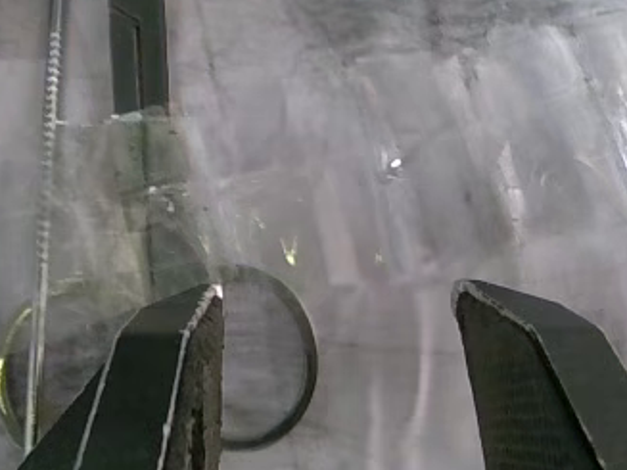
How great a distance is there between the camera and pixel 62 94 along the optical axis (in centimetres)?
11.5

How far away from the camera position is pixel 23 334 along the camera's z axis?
0.105 meters

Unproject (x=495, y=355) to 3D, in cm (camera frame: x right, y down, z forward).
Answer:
(2.3, 1.5, 9.6)

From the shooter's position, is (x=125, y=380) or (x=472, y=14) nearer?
(x=125, y=380)

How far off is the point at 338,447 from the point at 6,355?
49 millimetres

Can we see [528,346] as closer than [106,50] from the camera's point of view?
Yes

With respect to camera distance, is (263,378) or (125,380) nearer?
(125,380)

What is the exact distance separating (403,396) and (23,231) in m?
0.061

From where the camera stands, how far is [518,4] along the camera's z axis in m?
0.129

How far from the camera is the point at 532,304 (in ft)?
0.303

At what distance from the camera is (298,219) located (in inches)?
4.51

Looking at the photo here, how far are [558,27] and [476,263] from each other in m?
0.044

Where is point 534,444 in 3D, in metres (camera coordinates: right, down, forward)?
(0.022, 0.021, 0.075)

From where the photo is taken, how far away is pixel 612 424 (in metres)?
0.067

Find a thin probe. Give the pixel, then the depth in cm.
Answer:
[50, 129], 11.4 cm

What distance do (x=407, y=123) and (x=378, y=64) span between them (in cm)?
1.1

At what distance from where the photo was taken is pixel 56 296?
10.7 centimetres

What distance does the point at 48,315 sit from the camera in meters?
0.106
